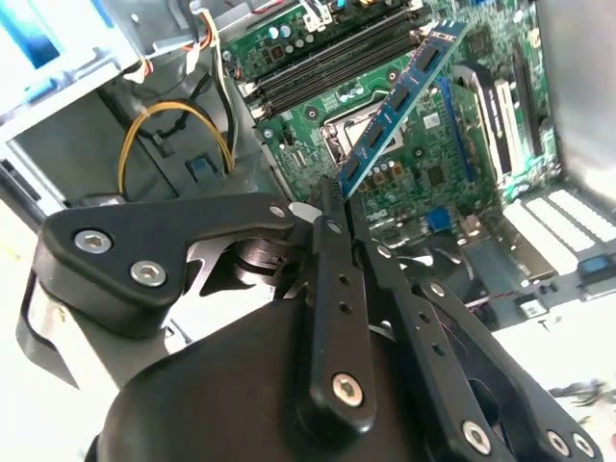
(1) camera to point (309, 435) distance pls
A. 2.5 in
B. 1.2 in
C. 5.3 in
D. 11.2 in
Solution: A. 2.5 in
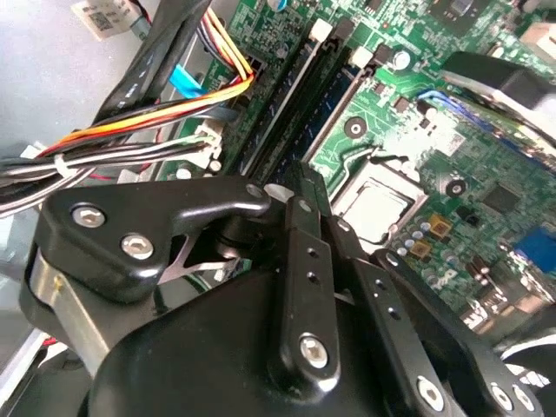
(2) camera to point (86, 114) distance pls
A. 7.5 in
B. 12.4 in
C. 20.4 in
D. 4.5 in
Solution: A. 7.5 in
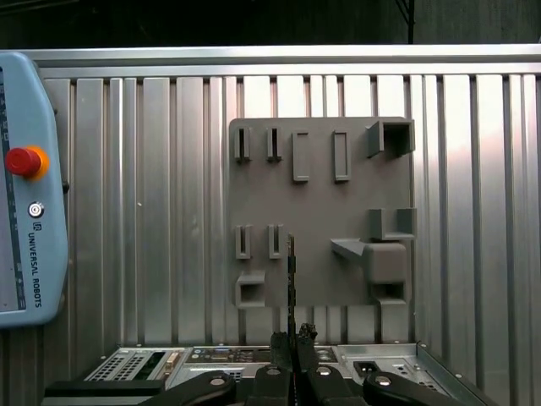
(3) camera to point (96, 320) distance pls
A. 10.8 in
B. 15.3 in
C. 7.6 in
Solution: B. 15.3 in
